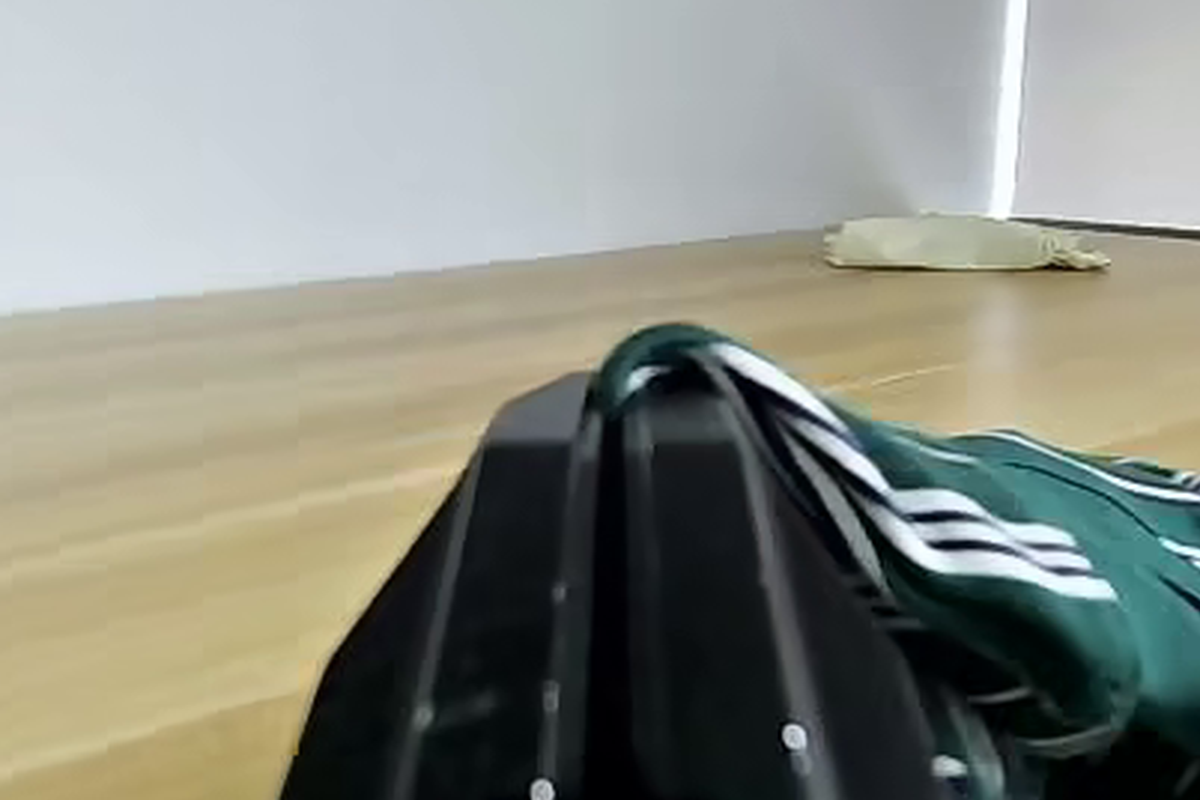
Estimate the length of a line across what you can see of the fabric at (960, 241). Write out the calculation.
Actual size ≈ 22.1 cm
Edges: (825, 241), (1082, 241)
Size in pixels = 1082 − 825 = 257 px
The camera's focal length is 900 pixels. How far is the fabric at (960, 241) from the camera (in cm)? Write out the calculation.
Depth = focal length × actual size / size in pixels = 900 × 22.1 / 257 = 77.4 cm
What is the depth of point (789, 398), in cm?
9.5
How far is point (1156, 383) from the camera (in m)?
0.448
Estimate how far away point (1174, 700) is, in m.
0.149
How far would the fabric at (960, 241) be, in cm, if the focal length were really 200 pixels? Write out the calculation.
Depth = focal length × actual size / size in pixels = 200 × 22.1 / 257 = 17.2 cm
